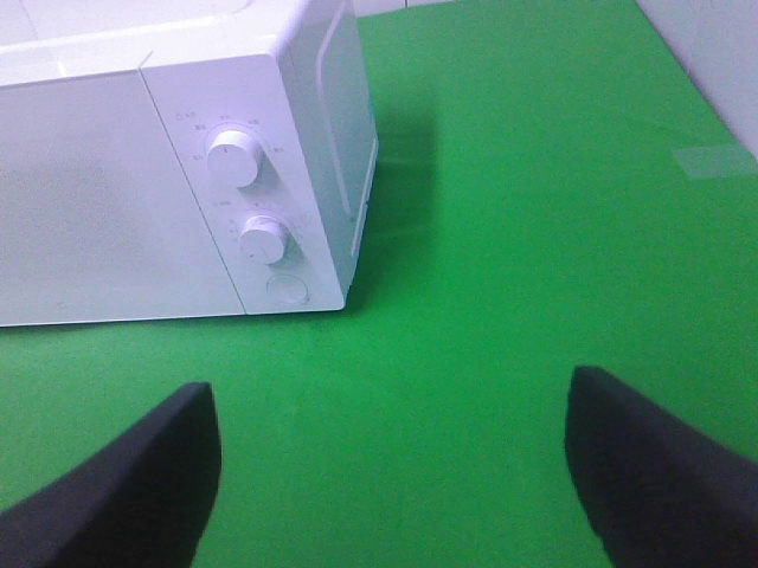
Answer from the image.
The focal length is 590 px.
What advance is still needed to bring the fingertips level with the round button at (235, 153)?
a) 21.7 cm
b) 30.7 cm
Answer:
b
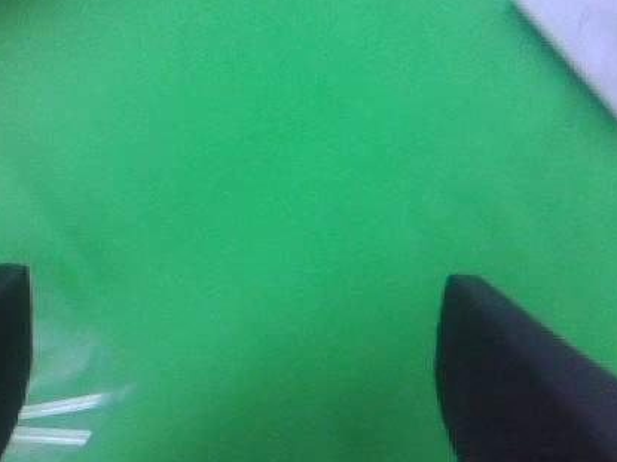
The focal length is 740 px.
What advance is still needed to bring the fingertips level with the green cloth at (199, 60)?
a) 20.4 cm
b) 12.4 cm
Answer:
a
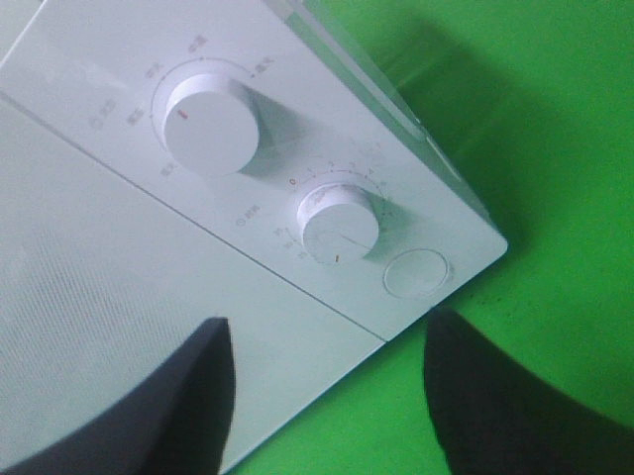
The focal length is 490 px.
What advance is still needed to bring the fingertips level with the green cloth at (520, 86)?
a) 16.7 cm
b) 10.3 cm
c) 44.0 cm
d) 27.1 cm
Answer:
d
